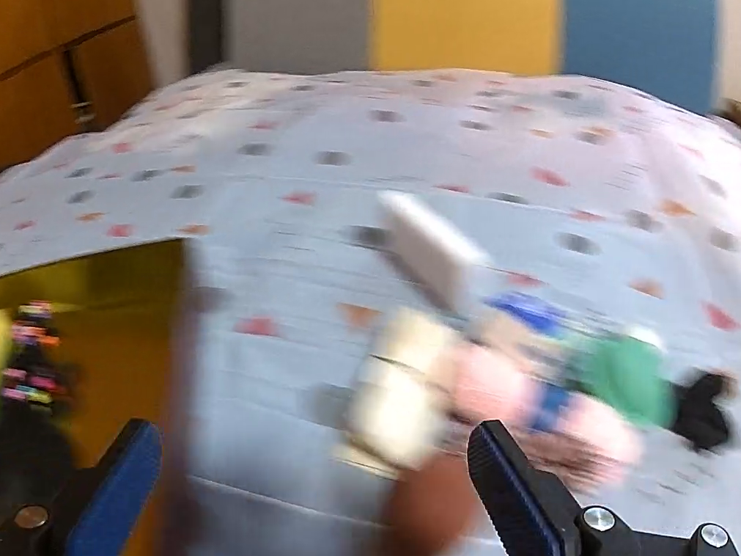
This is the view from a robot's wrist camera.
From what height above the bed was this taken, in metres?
Approx. 0.241 metres
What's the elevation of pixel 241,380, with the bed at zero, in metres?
Approx. 0.000 metres
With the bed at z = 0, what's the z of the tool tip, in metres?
Approx. 0.126 metres
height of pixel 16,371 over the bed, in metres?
Approx. 0.037 metres
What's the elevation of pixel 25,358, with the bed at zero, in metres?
Approx. 0.039 metres
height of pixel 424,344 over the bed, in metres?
Approx. 0.024 metres
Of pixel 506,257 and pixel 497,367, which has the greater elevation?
Pixel 497,367
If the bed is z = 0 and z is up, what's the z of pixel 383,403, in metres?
Approx. 0.027 metres
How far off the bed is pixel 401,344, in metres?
Approx. 0.025 metres
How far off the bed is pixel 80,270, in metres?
Approx. 0.035 metres
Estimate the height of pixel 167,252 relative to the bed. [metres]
Approx. 0.041 metres
